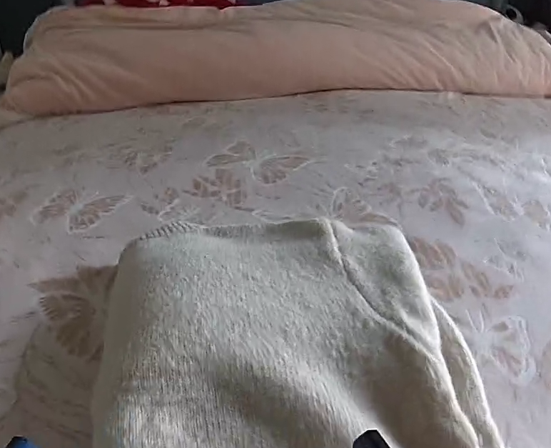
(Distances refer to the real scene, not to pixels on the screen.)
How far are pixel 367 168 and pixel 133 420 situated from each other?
484mm

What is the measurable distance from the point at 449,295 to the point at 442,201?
8.01 inches

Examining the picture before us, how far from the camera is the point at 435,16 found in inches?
46.82

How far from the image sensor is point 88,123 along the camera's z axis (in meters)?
0.79

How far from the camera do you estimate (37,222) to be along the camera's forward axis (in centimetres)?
46.9

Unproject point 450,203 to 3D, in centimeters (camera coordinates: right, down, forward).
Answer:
(22.2, -3.3, 52.6)

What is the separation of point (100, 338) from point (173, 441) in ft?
0.51

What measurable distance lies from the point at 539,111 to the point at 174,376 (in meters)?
1.25

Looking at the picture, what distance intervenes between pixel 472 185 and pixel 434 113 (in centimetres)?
35.0

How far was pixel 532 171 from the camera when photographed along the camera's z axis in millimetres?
664

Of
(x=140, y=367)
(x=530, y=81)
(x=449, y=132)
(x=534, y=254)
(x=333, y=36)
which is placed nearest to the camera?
(x=140, y=367)

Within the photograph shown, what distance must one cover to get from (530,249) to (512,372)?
0.723ft

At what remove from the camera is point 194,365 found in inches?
8.59

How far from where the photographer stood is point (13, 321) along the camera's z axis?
1.062ft

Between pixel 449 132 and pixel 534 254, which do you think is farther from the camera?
pixel 449 132

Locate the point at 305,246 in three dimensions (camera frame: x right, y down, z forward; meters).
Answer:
(0.022, 0.016, 0.316)

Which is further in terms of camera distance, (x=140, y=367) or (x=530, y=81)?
(x=530, y=81)

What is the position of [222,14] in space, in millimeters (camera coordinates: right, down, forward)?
(-111, -549, 1047)

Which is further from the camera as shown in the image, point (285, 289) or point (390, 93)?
point (390, 93)

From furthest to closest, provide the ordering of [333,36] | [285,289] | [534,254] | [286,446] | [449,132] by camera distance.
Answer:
[333,36], [449,132], [534,254], [285,289], [286,446]

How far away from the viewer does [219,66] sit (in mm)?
861

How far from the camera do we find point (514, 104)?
107.8cm

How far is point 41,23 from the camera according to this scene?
1.08m
